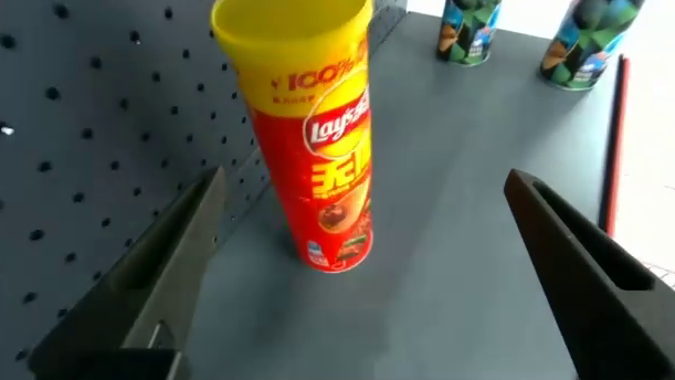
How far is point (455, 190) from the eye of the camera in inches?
13.44

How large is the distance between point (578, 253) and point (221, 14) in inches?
6.26

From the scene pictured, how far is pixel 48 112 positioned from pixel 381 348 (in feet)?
0.799

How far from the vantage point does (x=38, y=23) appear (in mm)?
164

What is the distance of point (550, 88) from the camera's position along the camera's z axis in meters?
0.424

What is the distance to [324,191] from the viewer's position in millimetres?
212

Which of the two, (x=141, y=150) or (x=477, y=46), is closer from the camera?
(x=141, y=150)

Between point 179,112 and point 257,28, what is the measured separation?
119 millimetres

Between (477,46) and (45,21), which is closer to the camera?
(45,21)

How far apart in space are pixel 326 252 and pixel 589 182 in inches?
9.97

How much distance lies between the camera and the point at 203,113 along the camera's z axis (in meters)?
0.260

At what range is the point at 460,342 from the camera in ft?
0.831

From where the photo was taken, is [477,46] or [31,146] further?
[477,46]

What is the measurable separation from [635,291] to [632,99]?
0.456 metres

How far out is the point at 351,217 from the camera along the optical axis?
0.242 meters

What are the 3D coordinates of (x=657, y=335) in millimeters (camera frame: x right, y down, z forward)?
(61, 28, 68)

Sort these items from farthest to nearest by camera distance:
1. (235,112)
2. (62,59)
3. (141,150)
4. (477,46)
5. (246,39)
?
1. (477,46)
2. (235,112)
3. (141,150)
4. (62,59)
5. (246,39)

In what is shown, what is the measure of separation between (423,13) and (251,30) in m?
0.499

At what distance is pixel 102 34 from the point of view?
0.615ft

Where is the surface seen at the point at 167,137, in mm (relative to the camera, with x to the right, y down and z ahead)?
(-112, -34, 241)

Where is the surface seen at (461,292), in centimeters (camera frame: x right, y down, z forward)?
(9.6, 7.9, 27.7)

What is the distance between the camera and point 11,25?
15.5 cm

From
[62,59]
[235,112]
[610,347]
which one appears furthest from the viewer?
[235,112]
